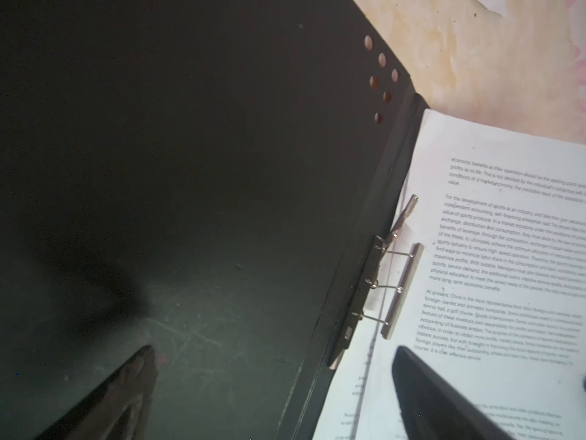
Estimate how far from the lens the point at (165, 154) is. Measure in mm. Leave out the unit.
103
Quick one: depth of the clip at (404, 290) (mm)? Leave out the unit.
204
The point at (80, 238) is less than 40 mm from camera, true? Reply YES or NO.
NO
If I'm looking through this camera, how far away is the point at (377, 209) (mm)? Leave out the unit.
187
i need the depth for the point at (281, 113)
Measure in mm. Leave out the unit.
131
